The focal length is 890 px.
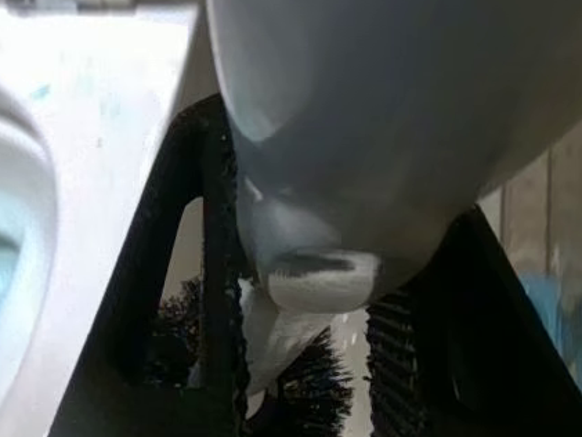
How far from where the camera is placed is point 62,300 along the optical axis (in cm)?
55.4

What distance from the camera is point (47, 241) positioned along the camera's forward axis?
71.3 centimetres

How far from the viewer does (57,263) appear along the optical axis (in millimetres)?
563

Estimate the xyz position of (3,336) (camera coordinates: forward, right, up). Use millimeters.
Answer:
(723, -239, -97)

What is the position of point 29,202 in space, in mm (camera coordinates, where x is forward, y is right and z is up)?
(724, -219, 14)

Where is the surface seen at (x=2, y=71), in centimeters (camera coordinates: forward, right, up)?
(62.3, -21.0, 10.7)

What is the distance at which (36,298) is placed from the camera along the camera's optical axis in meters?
0.710

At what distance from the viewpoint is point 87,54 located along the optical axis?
0.621 metres

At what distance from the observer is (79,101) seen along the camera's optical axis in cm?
60.7

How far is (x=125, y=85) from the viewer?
608mm

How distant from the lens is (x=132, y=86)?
60.8cm

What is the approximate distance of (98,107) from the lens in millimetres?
604
